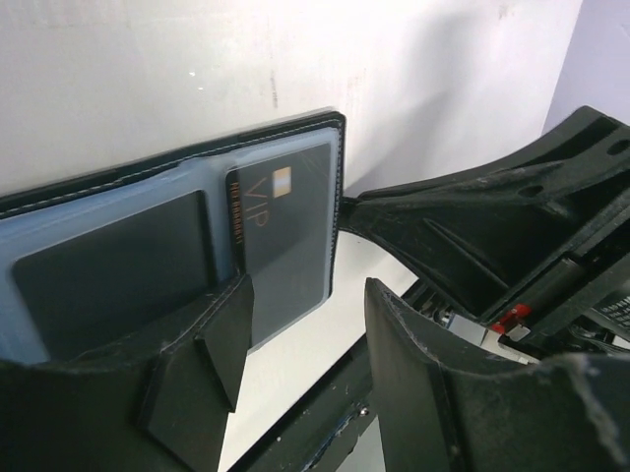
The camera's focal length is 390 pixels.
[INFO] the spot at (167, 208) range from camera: 11.3 centimeters
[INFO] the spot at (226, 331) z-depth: 10.9 centimeters
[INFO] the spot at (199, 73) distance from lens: 11.5 centimeters
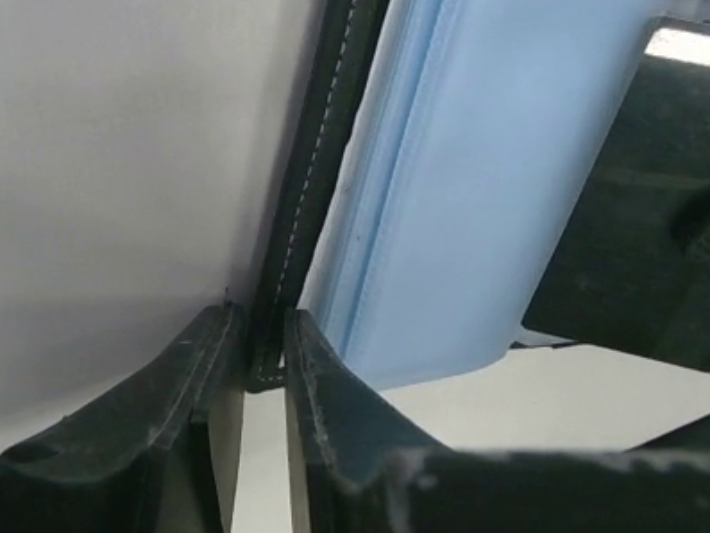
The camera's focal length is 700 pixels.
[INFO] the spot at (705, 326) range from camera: 19.0 centimeters
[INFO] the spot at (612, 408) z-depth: 26.1 centimeters
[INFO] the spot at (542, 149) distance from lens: 15.3 centimeters
